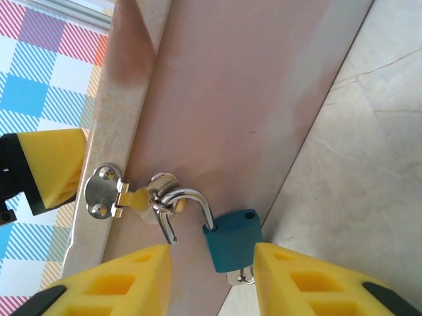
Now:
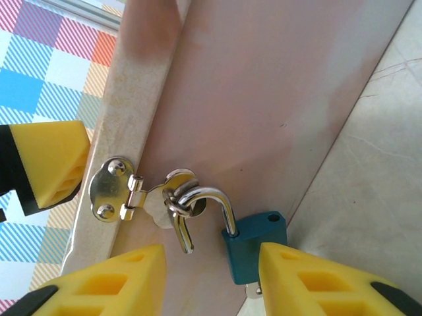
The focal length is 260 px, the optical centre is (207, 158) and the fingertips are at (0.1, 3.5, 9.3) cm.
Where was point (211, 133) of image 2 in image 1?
[190, 141]
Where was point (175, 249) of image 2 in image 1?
[161, 241]
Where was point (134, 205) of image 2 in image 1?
[122, 204]
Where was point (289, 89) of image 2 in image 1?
[256, 100]
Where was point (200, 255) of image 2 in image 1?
[184, 247]
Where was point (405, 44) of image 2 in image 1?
[356, 59]
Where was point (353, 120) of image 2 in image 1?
[317, 126]
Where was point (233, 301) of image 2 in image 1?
[220, 289]
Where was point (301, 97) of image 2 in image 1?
[267, 106]
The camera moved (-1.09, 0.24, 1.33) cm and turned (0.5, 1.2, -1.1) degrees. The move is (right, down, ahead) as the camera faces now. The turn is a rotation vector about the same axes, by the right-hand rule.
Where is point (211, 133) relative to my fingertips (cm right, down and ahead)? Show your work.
In image 1: (190, 141)
Lens distortion: small
Corrected for the turn = (190, 141) rotated by (-0.5, -1.2, 1.1) degrees = (185, 143)
Disparity in x = 185 − 211 = -26 px
Pixels from centre = 185 − 207 = -22 px
Depth = (focal length × move right − pixels from centre × move ahead) ÷ disparity = (260 × (-1.09) − (-22) × 1.33) ÷ (-26) = (-283.4 − (-29.26)) ÷ (-26) = -254.14 ÷ (-26) = 9.8 cm
Right of the camera = (x − centre x) × depth ÷ focal length = (211 − 207) × 9.8 ÷ 260 = 0.2 cm
Down from the camera = (y − centre y) × depth ÷ focal length = (133 − 158) × 9.8 ÷ 260 = -0.9 cm
From the fingertips = (right, down, depth) − fingertips = (0.2, -0.9, 9.8) − (0.1, 3.5, 9.3) = (0.1, -4.4, 0.5) cm
Between the fingers? no
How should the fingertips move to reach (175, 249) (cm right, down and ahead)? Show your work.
In image 1: (161, 241)
Lens distortion: small
Corrected for the turn = (161, 241) rotated by (-0.5, -1.2, 1.1) degrees = (154, 243)
Disparity in x = 154 − 175 = -21 px
Pixels from centre = 154 − 207 = -53 px
Depth = (focal length × move right − pixels from centre × move ahead) ÷ disparity = (260 × (-1.09) − (-53) × 1.33) ÷ (-21) = (-283.4 − (-70.49)) ÷ (-21) = -212.91 ÷ (-21) = 10.1 cm
Right of the camera = (x − centre x) × depth ÷ focal length = (175 − 207) × 10.1 ÷ 260 = -1.2 cm
Down from the camera = (y − centre y) × depth ÷ focal length = (249 − 158) × 10.1 ÷ 260 = 3.5 cm
From the fingertips = (right, down, depth) − fingertips = (-1.2, 3.5, 10.1) − (0.1, 3.5, 9.3) = (-1.3, 0.0, 0.8) cm
Between the fingers? maybe
